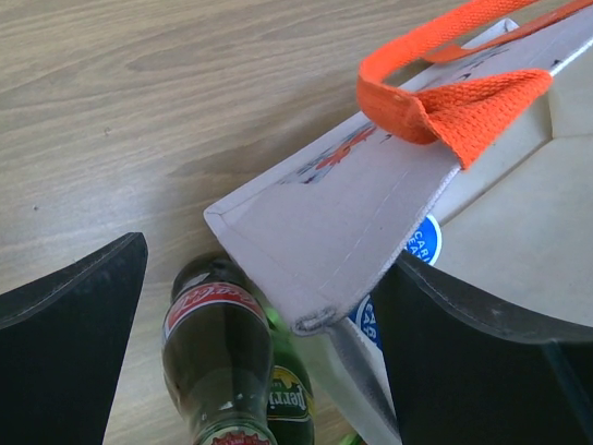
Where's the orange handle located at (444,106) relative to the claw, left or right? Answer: right
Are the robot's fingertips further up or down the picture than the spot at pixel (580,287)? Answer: up
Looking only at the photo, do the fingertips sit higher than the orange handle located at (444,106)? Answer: no
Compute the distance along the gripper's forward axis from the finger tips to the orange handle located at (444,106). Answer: 16 mm
